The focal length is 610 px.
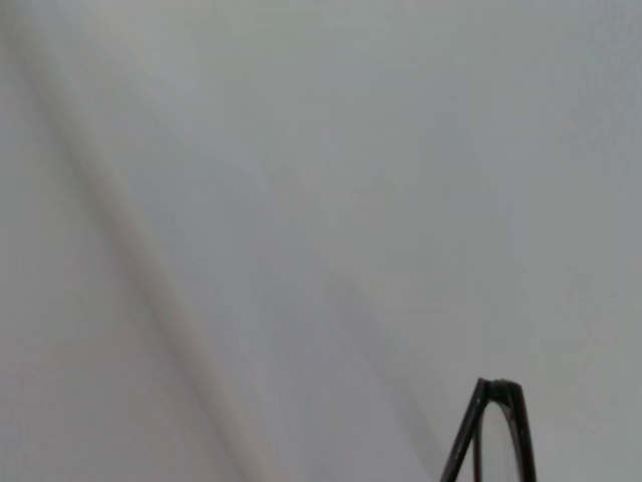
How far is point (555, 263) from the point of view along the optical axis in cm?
35.5

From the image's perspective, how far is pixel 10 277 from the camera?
23.45 inches

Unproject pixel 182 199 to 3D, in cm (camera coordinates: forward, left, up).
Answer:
(56.4, 13.5, 4.0)

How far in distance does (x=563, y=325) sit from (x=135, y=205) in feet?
1.38

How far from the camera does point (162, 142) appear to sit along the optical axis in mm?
549

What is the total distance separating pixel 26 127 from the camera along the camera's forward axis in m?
0.62

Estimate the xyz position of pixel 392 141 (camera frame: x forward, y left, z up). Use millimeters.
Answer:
(400, -43, 67)

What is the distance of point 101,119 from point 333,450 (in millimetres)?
385

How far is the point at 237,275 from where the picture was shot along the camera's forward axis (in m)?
0.56

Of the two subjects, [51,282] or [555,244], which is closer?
[555,244]

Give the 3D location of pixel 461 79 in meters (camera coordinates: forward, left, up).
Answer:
(0.349, -0.077, 0.093)

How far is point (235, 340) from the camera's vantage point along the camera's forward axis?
0.60m

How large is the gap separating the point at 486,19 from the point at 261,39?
0.17 metres

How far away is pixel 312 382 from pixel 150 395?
19.8cm

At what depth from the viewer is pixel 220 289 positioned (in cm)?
58.4

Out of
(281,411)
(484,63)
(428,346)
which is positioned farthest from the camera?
(281,411)

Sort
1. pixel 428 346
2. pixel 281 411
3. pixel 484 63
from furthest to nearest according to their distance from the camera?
pixel 281 411 > pixel 428 346 > pixel 484 63

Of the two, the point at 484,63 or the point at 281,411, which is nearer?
the point at 484,63

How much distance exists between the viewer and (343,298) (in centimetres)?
49.2

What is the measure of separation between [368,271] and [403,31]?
0.18m

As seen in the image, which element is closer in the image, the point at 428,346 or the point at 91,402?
the point at 428,346

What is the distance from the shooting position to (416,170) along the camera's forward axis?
15.69 inches

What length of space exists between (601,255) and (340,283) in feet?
0.68
